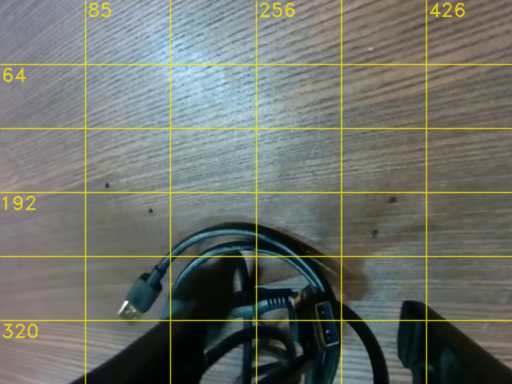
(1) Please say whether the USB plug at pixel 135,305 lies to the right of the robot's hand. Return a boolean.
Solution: False
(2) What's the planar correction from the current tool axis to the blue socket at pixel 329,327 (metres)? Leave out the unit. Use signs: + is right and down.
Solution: [+0.010, +0.052]
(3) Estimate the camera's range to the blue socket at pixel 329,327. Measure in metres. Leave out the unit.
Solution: 0.158
